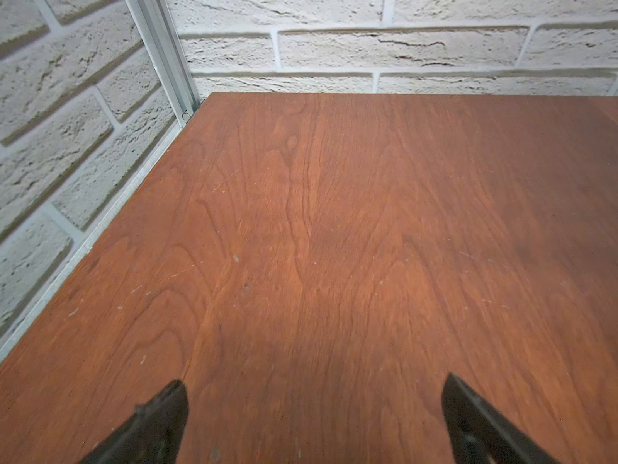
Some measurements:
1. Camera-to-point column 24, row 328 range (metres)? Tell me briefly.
About 0.233 m.
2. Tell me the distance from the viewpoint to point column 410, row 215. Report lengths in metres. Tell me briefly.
Approximately 0.224 m.
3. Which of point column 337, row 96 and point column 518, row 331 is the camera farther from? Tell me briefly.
Point column 337, row 96.
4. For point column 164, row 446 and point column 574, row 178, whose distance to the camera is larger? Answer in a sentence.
It's point column 574, row 178.
